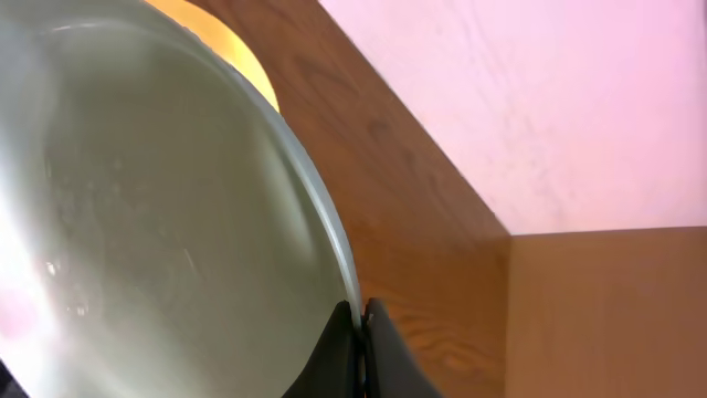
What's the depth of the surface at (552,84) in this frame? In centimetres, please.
~48.0 cm
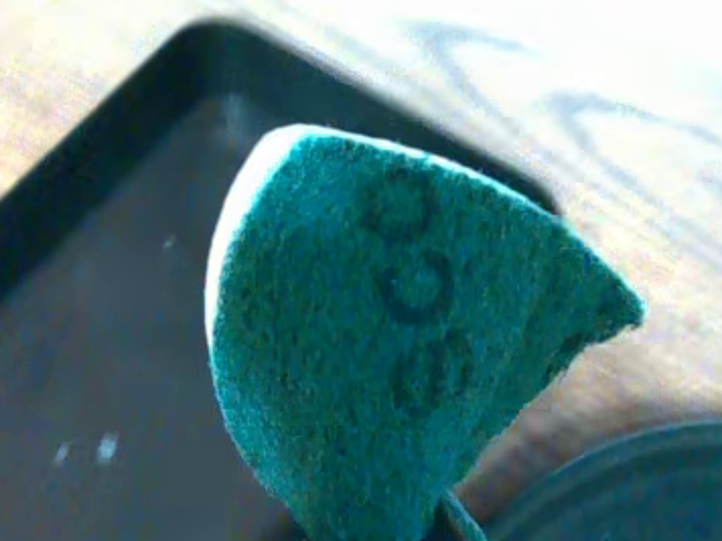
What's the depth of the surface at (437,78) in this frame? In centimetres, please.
~35.9 cm
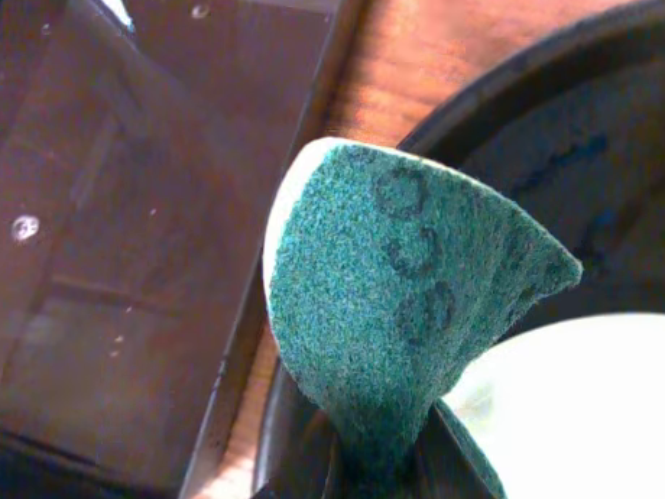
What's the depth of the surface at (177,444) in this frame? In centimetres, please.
~17.4 cm
